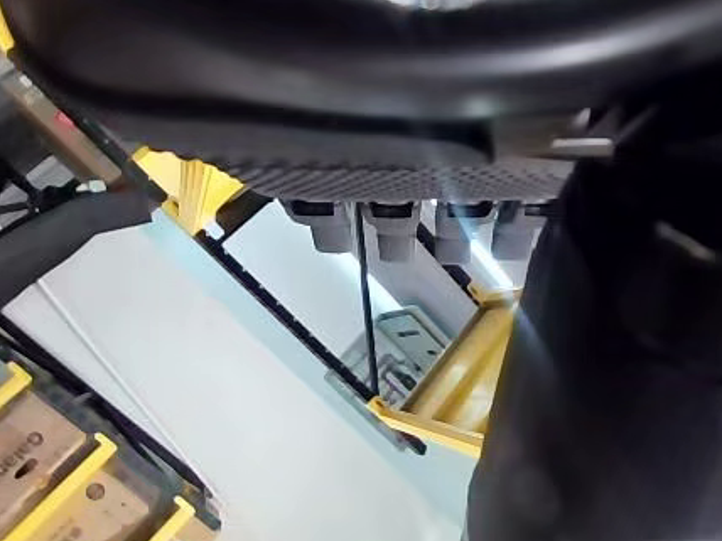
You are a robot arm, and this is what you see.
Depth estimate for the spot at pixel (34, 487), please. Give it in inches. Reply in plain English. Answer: That's 69.6 inches.
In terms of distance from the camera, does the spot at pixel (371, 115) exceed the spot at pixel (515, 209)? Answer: no
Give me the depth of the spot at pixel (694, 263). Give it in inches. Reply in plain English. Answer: Roughly 1.5 inches.
